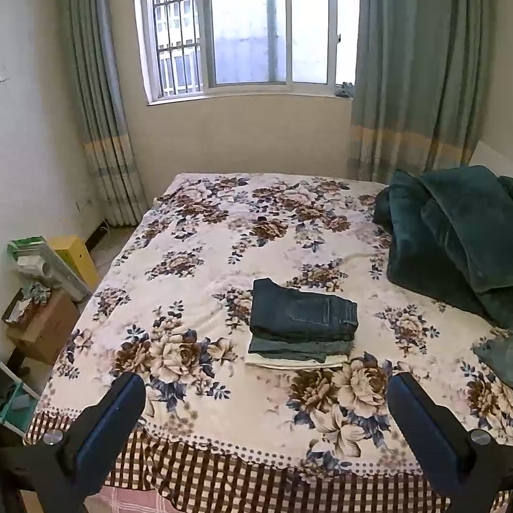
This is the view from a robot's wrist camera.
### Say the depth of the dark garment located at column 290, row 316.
~86.0 centimeters

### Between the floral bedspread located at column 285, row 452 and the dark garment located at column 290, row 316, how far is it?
~39.3 centimeters

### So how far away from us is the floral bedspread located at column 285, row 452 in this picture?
~66.4 centimeters

